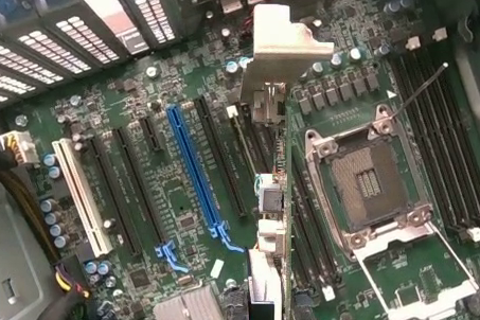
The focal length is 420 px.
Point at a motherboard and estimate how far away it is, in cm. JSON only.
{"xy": [171, 159], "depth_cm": 30.3}
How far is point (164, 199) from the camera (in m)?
0.304
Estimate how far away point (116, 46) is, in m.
0.265
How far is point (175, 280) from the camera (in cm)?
30.7
